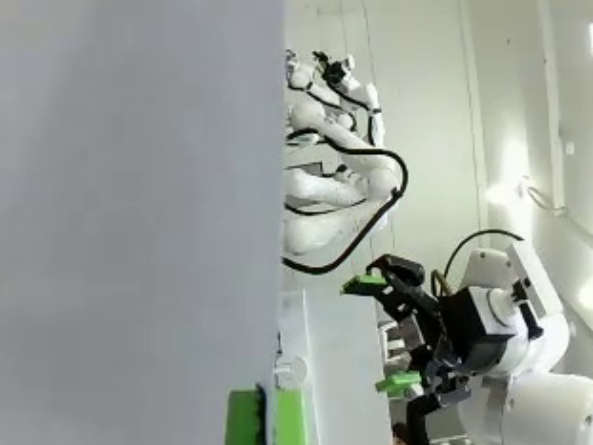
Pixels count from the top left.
- proximity winner the spot at <189, 195> vs the spot at <492, 8>: The spot at <189, 195>
- proximity winner the spot at <464, 358> vs the spot at <367, 327>: The spot at <464, 358>
- proximity winner the spot at <449, 161> vs the spot at <65, 140>: The spot at <65, 140>
- estimated depth of the spot at <534, 153>: 4.37 metres
